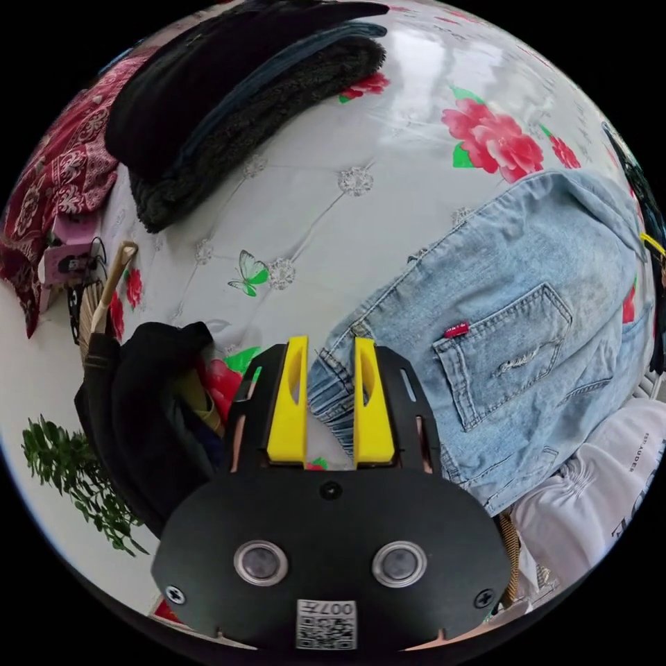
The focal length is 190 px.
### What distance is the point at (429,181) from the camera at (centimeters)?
Looks like 17 centimeters.

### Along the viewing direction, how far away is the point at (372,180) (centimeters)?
The camera is 18 centimeters from the point at (372,180).

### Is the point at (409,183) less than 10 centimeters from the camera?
No

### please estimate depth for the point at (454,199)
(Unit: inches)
Depth: 7 inches.

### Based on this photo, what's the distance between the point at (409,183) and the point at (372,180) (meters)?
I'd say 0.04 meters.

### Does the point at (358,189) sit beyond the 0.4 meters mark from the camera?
No

